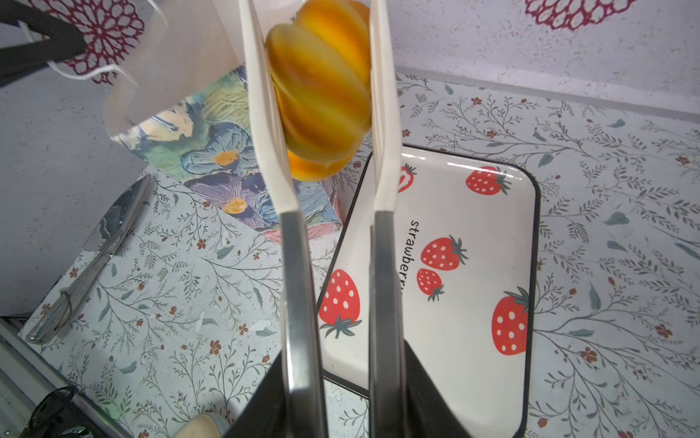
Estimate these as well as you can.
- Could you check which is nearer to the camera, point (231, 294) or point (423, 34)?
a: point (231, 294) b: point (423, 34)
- a
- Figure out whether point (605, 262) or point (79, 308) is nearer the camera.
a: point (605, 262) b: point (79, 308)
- a
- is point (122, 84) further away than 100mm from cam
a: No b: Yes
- b
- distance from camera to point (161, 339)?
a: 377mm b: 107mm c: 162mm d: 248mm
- a
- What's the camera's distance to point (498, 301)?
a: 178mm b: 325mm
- b
